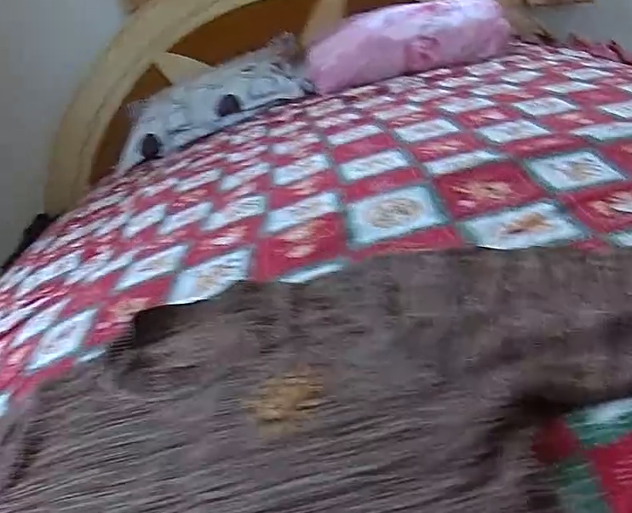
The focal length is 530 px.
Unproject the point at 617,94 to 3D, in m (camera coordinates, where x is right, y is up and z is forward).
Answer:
(0.456, 0.291, 0.712)

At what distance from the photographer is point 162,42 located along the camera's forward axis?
1698 mm

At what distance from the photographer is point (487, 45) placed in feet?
4.171

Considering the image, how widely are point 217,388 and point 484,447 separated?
197mm

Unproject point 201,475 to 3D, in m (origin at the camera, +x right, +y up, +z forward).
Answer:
(-0.065, -0.116, 0.264)

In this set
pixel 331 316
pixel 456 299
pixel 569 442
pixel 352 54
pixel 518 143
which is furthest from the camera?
pixel 352 54

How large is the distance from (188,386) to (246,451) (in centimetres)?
10.4

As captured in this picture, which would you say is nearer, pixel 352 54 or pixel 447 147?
pixel 447 147

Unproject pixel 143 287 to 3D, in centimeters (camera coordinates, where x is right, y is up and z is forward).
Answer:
(-19.2, -2.6, 56.6)

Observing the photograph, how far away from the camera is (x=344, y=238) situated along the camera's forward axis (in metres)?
0.483

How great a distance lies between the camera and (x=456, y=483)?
184mm

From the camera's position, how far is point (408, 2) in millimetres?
1629

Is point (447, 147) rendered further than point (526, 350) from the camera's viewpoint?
Yes

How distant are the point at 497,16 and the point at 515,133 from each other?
82.5 centimetres

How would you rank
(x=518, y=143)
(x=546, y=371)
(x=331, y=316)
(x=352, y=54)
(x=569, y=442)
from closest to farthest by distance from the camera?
(x=569, y=442), (x=546, y=371), (x=331, y=316), (x=518, y=143), (x=352, y=54)

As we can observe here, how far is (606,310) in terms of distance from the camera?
242 mm

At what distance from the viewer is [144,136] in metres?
1.571

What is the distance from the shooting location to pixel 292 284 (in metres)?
0.410

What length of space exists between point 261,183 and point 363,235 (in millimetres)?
346

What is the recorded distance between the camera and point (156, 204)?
37.03 inches

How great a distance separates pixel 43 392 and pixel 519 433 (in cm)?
42.1

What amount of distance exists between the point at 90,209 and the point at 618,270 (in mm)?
1255

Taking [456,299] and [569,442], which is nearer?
[569,442]
